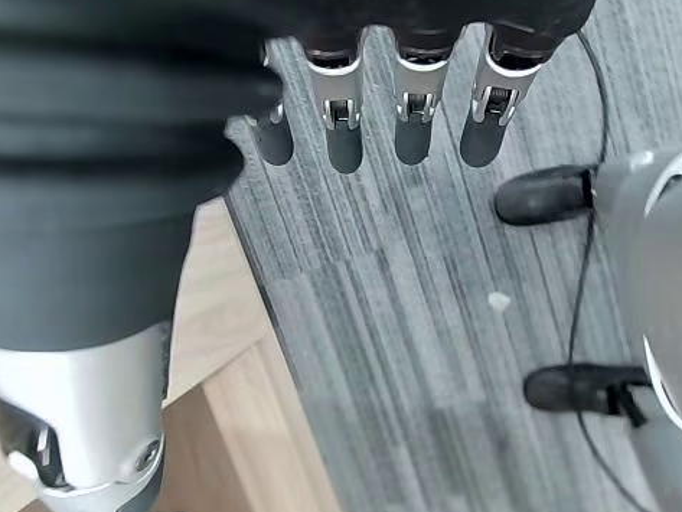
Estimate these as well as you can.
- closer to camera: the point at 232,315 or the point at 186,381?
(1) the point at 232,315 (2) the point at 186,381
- 2
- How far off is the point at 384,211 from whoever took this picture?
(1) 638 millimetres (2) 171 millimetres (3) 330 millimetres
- 1
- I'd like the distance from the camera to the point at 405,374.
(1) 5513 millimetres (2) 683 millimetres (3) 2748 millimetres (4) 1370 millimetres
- 2
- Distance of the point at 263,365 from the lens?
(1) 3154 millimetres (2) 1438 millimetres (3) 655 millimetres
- 3
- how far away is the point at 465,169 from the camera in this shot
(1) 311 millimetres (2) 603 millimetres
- 2
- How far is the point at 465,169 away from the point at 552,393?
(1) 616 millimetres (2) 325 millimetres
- 2
